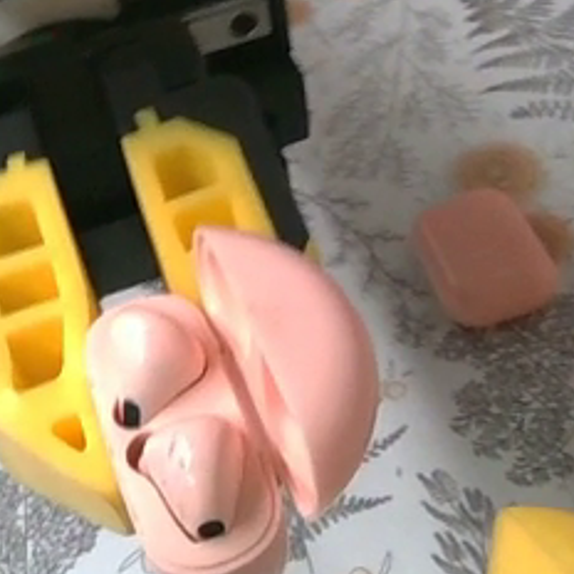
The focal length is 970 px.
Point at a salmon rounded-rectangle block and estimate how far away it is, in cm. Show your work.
Location: (486, 258)
Endpoints: (455, 198), (515, 318)
Apparent size = √((515 - 455)² + (318 - 198)²) = 134 px
Real size ≈ 5.5 cm
Depth = focal length × real size / apparent size = 970 × 5.5 / 134 = 39.8 cm
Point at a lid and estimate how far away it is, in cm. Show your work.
Location: (298, 340)
Endpoints: (251, 234), (348, 478)
Apparent size = √((348 - 251)² + (478 - 234)²) = 263 px
Real size ≈ 3.8 cm
Depth = focal length × real size / apparent size = 970 × 3.8 / 263 = 14.0 cm
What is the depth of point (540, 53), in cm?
47.1
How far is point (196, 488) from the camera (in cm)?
12.6
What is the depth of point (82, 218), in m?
0.213
